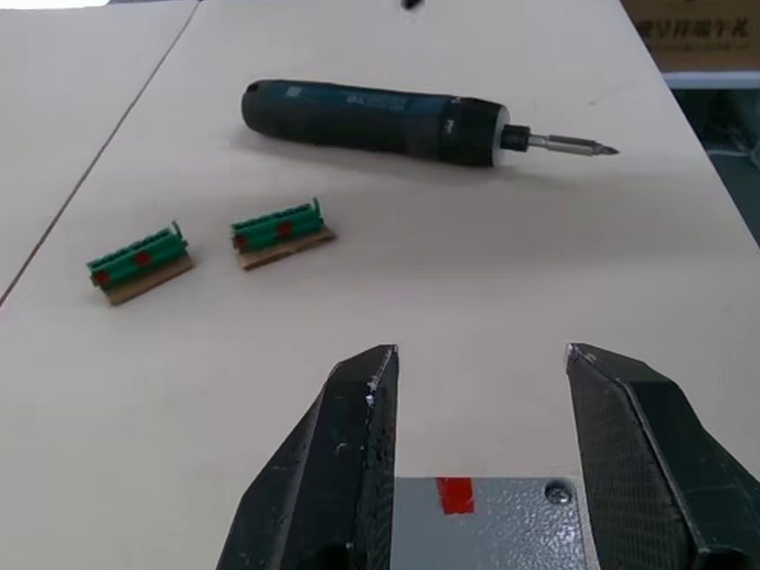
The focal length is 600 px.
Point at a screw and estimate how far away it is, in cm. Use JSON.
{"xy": [558, 493], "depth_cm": 16.7}
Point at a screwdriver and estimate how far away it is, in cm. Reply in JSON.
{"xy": [460, 130], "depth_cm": 34.7}
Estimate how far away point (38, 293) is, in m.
0.305
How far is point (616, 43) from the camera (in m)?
0.496
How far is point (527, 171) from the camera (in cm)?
36.8
